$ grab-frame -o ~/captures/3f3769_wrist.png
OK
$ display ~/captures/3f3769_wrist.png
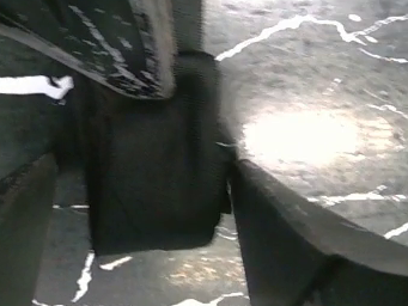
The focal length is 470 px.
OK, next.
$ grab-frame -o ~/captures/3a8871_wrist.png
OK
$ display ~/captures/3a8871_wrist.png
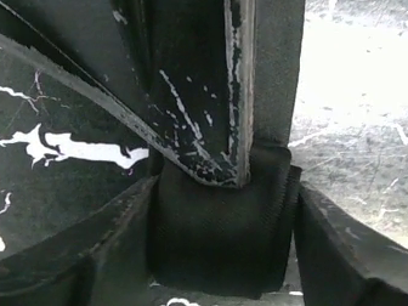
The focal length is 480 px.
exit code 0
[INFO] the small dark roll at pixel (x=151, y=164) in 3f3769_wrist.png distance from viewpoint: 14 centimetres.
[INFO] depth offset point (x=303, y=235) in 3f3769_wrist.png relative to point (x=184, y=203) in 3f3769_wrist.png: -5 centimetres.
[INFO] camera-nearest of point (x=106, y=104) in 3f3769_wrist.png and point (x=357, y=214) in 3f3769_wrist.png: Point (x=106, y=104) in 3f3769_wrist.png.
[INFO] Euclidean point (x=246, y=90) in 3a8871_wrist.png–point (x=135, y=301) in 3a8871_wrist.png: 6 centimetres.
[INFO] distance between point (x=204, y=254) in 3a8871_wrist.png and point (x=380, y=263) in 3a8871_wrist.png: 6 centimetres.
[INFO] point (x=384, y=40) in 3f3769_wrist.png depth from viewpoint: 15 centimetres.
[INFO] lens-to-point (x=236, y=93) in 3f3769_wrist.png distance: 15 centimetres.
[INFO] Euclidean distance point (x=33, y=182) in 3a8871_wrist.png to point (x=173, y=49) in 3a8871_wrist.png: 8 centimetres.
